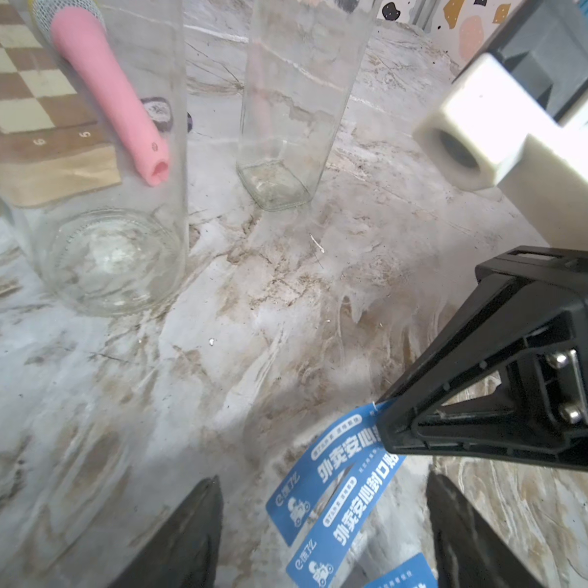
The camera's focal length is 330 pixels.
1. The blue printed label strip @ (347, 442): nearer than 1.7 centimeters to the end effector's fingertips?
No
